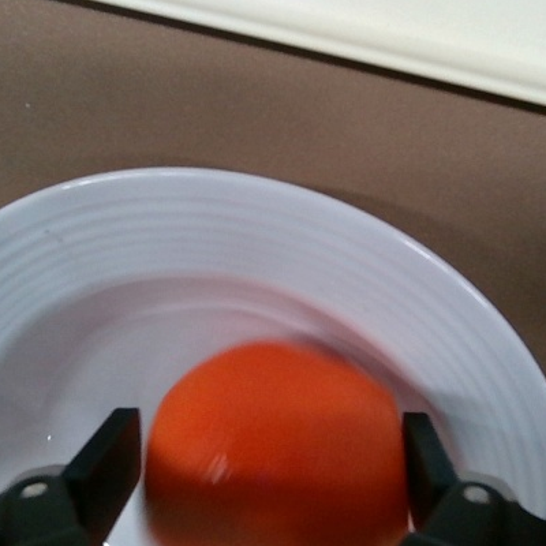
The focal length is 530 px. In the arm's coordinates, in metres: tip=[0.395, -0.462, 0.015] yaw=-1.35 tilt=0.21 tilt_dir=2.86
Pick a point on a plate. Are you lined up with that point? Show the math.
Plate: at (68, 310)
Going straight down, the gripper lands at: (281, 409)
Gap right in the image ≈ -0.058 m
Gap up in the image ≈ 0.046 m
Image right, in the arm's axes = (cos(yaw), sin(yaw)) = (cos(-1.35), sin(-1.35)) = (0.219, -0.976)
Image up, in the arm's axes = (-sin(yaw), cos(yaw)) = (0.976, 0.219)
Move = gap right × image right + gap up × image up = -0.058 × (0.219, -0.976) + 0.046 × (0.976, 0.219) = (0.032, 0.067) m
Goal = tip + move = (0.395, -0.462) + (0.032, 0.067) = (0.427, -0.395) m
Distance to move = √(0.032² + 0.067²) = 0.074 m
Lined up (within 0.02 m)? 0.074 ≥ 0.02, so no
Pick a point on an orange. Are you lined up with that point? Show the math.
Orange: at (275, 460)
Going straight down, the gripper lands at: (281, 409)
Gap right in the image ≈ 0.007 m
Gap up in the image ≈ 0.024 m (measured in the arm's xy plane; from this camera angle, the point appears below the landing spot)
Image right, in the arm's axes = (cos(yaw), sin(yaw)) = (cos(-1.35), sin(-1.35)) = (0.219, -0.976)
Image up, in the arm's axes = (-sin(yaw), cos(yaw)) = (0.976, 0.219)
Move = gap right × image right + gap up × image up = 0.007 × (0.219, -0.976) + 0.024 × (0.976, 0.219) = (0.025, -0.002) m
Goal = tip + move = (0.395, -0.462) + (0.025, -0.002) = (0.420, -0.464) m
Distance to move = √(0.025² + (-0.002)²) = 0.025 m
Lined up (within 0.02 m)? 0.025 ≥ 0.02, so no
